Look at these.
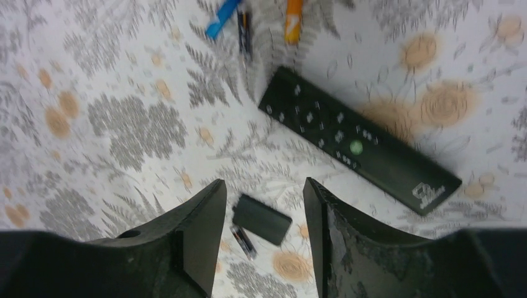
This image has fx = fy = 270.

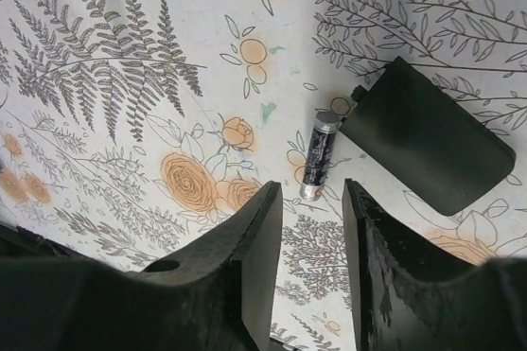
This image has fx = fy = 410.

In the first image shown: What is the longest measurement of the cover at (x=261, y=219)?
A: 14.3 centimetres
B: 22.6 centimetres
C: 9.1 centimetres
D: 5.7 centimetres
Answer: D: 5.7 centimetres
